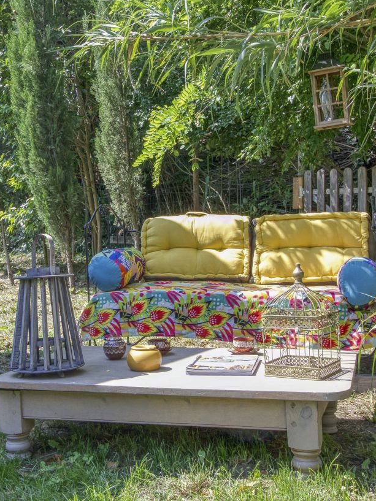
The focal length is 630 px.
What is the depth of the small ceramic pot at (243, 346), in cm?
298.9
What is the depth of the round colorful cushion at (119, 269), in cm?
411.3
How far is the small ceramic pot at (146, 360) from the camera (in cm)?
264.5
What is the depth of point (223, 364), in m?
2.633
